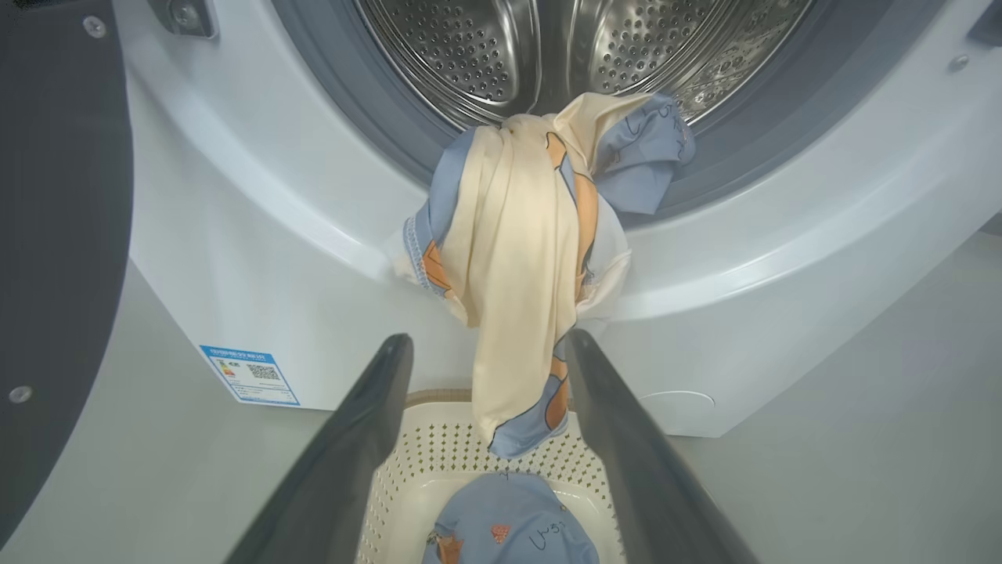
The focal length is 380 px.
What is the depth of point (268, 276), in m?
0.262
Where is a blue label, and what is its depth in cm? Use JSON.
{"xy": [248, 374], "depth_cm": 35.8}
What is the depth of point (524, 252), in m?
0.211
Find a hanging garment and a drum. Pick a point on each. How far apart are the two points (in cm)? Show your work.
Hanging garment: pixel (517, 259), depth: about 21.2 cm
Drum: pixel (549, 48), depth: about 48.1 cm
Gap in the image plane: about 28.3 cm
Depth gap = 48.1 - 21.2 = 26.9 cm
Total distance = sqrt(gap in the image plane^2 + depth gap^2) = sqrt(28.3^2 + 26.9^2) = 39.0 cm
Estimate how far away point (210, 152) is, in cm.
20.0
